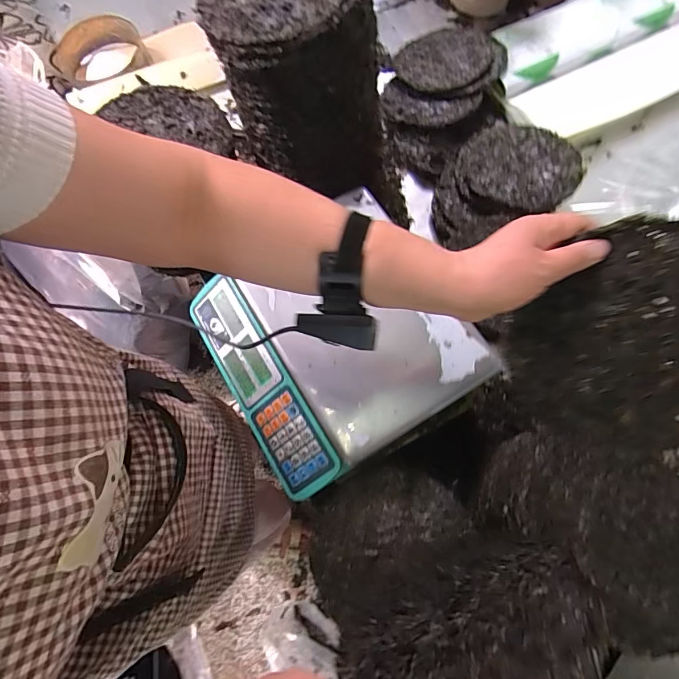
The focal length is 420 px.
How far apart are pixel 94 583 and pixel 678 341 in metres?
0.444

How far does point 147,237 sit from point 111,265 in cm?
78.8

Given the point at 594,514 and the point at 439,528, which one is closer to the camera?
the point at 594,514

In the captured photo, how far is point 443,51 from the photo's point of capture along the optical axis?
0.865 m

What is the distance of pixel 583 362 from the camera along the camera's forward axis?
36.3 cm

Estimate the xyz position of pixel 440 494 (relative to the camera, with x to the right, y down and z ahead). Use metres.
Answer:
(0.131, 0.200, 0.545)

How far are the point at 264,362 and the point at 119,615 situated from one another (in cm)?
30.0

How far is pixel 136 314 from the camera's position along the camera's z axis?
102.0 cm

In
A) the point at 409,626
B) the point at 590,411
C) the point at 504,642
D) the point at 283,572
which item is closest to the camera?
the point at 504,642

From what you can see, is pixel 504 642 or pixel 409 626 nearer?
pixel 504 642

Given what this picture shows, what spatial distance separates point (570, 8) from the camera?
36.66 inches

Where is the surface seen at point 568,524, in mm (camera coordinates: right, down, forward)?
(236, 190, 434)

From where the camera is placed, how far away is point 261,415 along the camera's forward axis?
0.565 meters

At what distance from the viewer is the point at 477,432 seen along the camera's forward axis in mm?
675

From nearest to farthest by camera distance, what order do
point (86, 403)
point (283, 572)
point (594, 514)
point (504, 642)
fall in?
point (86, 403) → point (504, 642) → point (594, 514) → point (283, 572)

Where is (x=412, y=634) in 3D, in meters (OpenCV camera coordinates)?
(0.058, 0.233, 0.332)

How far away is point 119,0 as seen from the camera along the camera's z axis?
1160mm

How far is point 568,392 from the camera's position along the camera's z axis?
1.240 ft

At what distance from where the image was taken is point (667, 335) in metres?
0.335

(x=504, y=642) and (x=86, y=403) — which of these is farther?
(x=504, y=642)

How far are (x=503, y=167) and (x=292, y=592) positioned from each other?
1.161 metres

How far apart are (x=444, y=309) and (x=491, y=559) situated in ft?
0.747

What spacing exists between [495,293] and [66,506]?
0.304 metres
